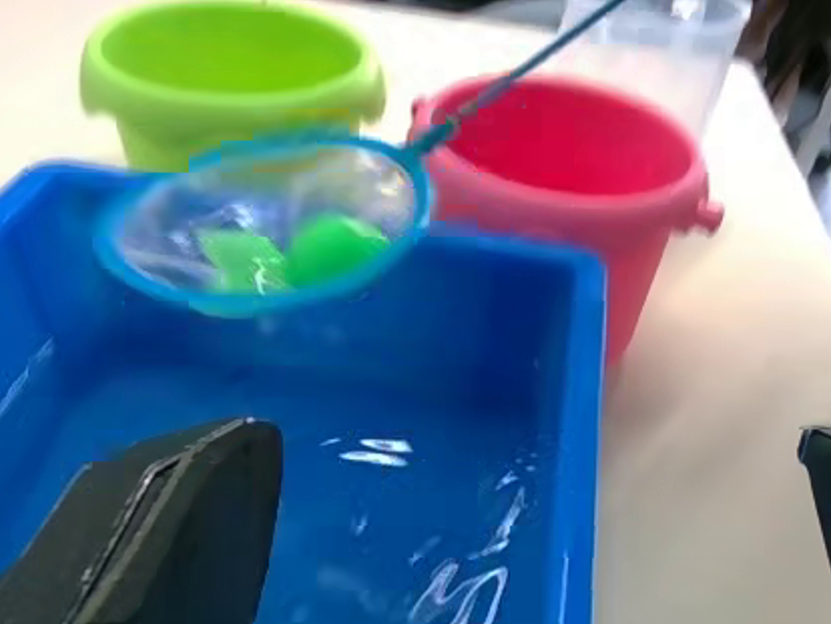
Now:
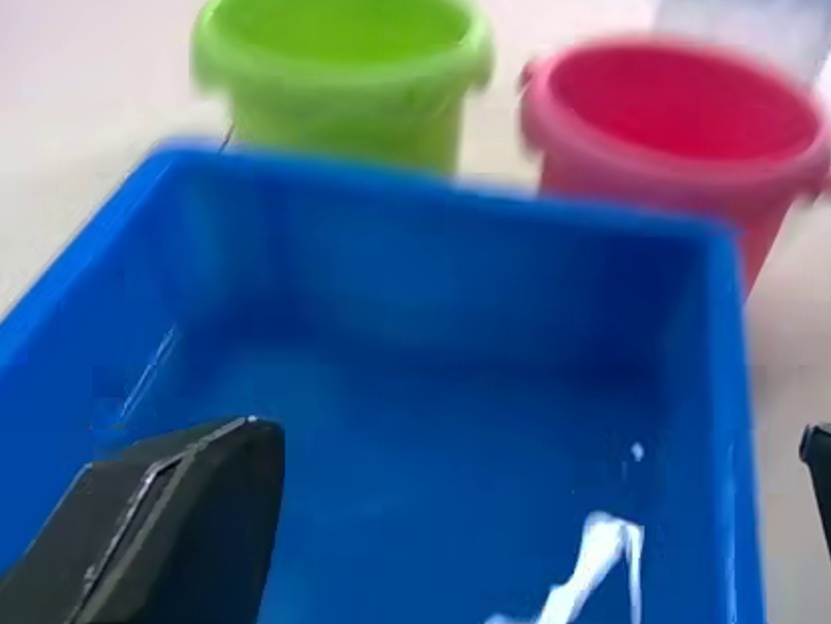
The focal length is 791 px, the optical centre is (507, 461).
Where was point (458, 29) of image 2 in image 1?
[347, 61]
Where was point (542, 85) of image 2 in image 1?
[429, 117]
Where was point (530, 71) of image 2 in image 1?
[418, 104]
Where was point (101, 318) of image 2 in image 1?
out of view
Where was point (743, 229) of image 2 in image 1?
[621, 260]
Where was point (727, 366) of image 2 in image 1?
[581, 388]
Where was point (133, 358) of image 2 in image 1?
out of view
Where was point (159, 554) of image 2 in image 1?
on the gripper
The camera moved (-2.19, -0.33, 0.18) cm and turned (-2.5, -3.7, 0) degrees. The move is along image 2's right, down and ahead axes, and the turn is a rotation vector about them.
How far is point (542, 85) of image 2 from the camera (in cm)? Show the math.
Match in image 1: (429, 117)
Lens distortion: small
Corrected for the turn = (429, 117) rotated by (2.5, 3.7, 0) degrees = (479, 77)
Parallax in x = 479 − 542 = -63 px
Pixels from centre = 479 − 507 = -28 px
Depth = (focal length × move right − pixels from centre × move ahead) ÷ parallax = (791 × (-2.19) − (-28) × 0.18) ÷ (-63) = (-1732.29 − (-5.04)) ÷ (-63) = -1727.25 ÷ (-63) = 27.4 cm
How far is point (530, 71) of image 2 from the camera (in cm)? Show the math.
Match in image 1: (418, 104)
Lens distortion: small
Corrected for the turn = (418, 104) rotated by (2.5, 3.7, 0) degrees = (468, 64)
Parallax in x = 468 − 530 = -62 px
Pixels from centre = 468 − 507 = -39 px
Depth = (focal length × move right − pixels from centre × move ahead) ÷ parallax = (791 × (-2.19) − (-39) × 0.18) ÷ (-62) = (-1732.29 − (-7.02)) ÷ (-62) = -1725.27 ÷ (-62) = 27.8 cm
